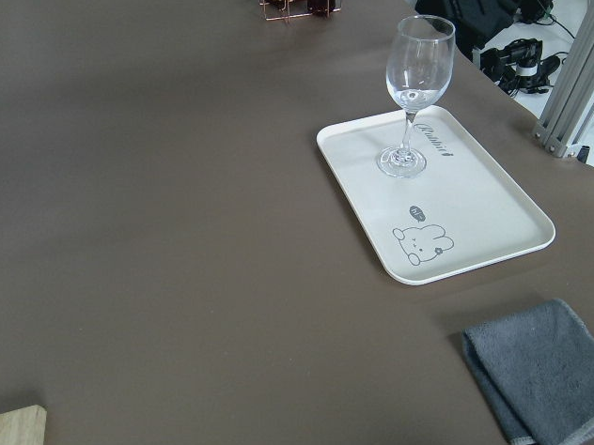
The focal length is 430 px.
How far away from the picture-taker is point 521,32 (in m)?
1.107

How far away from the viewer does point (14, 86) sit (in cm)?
82.2

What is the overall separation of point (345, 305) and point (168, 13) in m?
0.869

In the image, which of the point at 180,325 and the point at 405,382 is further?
the point at 180,325

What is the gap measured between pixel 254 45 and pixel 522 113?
1.726 feet

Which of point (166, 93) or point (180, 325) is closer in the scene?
point (180, 325)

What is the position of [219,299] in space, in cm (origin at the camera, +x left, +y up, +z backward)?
(8.8, -8.7, -49.2)

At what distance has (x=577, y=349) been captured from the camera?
429mm

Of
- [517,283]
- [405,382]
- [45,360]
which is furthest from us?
[517,283]

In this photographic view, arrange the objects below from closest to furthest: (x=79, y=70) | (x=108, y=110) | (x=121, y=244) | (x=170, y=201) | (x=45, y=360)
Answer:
(x=45, y=360), (x=121, y=244), (x=170, y=201), (x=108, y=110), (x=79, y=70)

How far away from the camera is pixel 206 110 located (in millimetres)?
745

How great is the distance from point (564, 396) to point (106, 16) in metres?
1.138

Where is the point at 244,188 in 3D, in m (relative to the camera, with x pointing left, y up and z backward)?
(0.074, 0.048, -0.612)

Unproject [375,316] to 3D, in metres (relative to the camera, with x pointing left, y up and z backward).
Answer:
(-0.085, -0.102, -0.470)

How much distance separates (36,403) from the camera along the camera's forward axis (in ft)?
1.382

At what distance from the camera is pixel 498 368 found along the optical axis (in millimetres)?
417

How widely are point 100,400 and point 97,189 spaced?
12.33 inches

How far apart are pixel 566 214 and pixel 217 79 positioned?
0.613 m

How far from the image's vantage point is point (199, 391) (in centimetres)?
42.3

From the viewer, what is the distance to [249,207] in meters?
0.586

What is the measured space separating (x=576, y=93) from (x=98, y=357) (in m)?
0.662

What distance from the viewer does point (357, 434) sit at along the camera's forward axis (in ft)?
1.287
